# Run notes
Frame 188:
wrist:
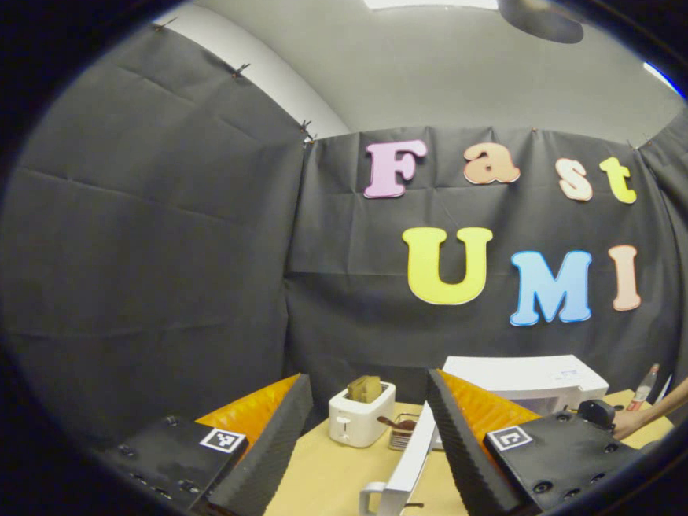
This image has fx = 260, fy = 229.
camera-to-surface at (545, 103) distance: 133.1 cm
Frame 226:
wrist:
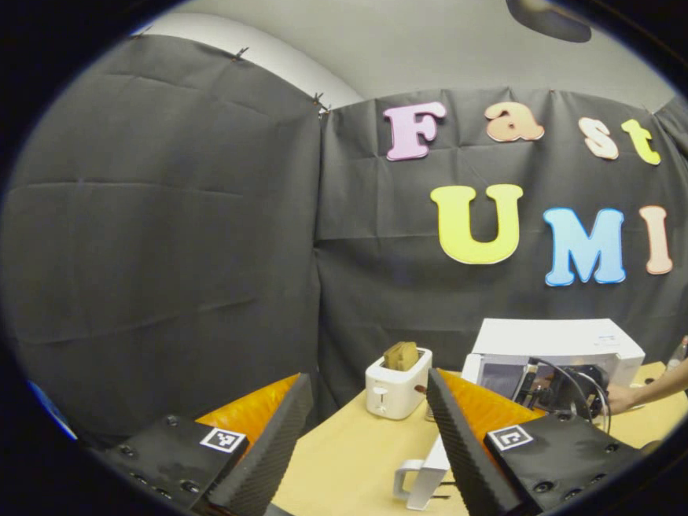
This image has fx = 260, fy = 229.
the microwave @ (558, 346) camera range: 38.0 cm
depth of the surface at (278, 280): 89.5 cm
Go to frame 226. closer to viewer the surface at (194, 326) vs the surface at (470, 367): The surface at (470, 367)
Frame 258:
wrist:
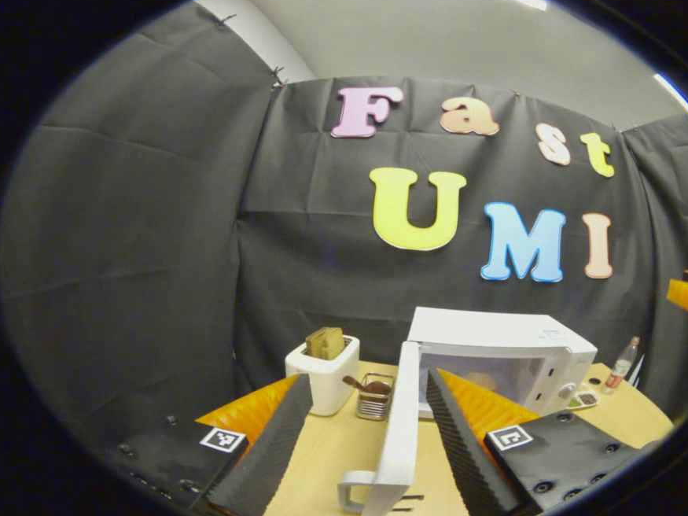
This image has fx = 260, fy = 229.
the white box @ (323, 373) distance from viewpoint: 47.1 cm
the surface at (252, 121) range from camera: 88.2 cm
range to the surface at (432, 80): 87.1 cm
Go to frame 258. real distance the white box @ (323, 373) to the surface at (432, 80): 139.9 cm
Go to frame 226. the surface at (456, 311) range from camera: 82.2 cm
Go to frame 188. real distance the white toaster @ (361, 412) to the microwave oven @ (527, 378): 42.3 cm
